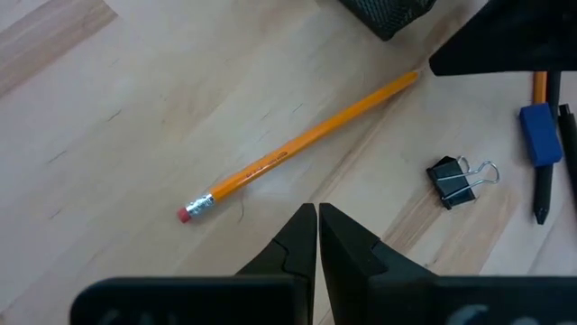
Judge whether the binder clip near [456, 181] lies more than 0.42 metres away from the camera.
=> no
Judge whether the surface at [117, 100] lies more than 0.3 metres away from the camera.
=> no
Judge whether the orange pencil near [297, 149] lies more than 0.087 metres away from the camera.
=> yes
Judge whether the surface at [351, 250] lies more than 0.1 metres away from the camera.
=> no
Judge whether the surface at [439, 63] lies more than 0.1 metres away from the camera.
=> yes
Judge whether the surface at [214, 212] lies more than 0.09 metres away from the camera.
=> yes
